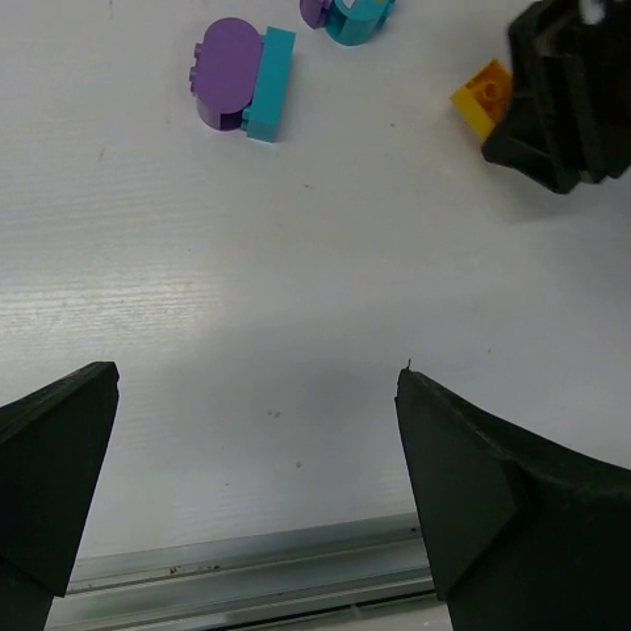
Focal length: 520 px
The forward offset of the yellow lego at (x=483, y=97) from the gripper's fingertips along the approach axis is 0.245 metres.
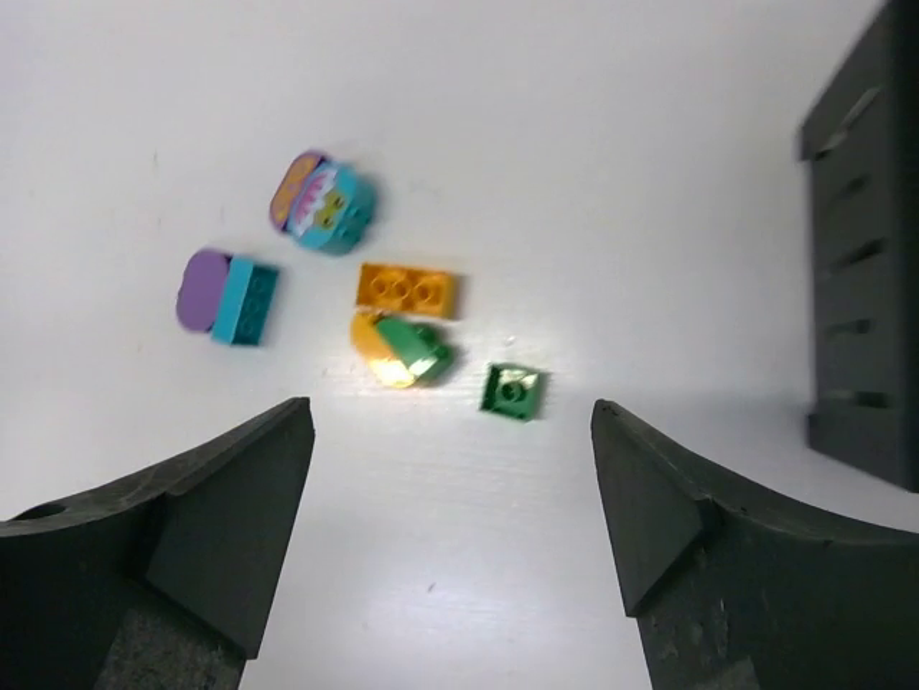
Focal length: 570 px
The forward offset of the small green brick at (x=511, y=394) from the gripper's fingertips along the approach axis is 0.122 metres.
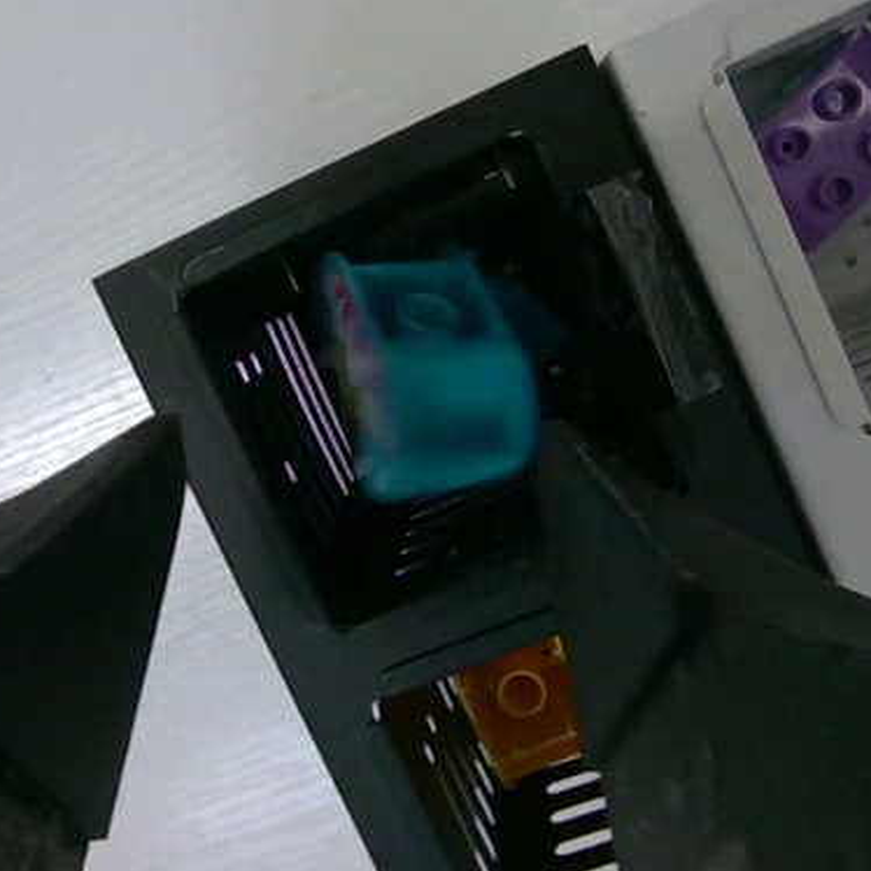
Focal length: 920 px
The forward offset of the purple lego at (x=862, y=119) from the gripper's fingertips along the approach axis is 0.106 metres.
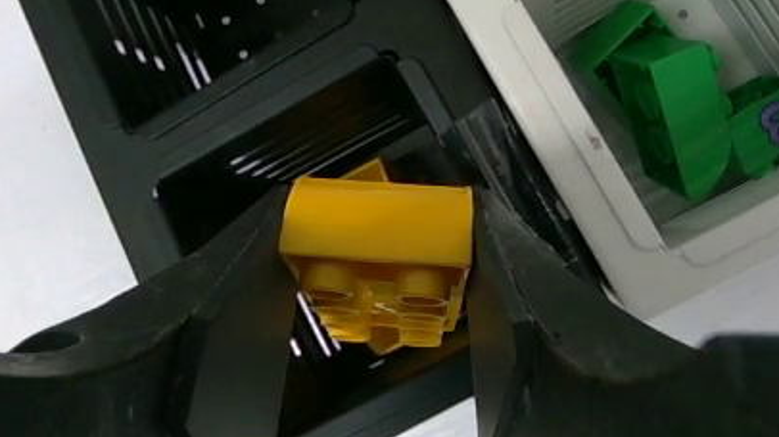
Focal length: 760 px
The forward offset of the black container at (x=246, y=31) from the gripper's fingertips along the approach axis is 0.150 metres.
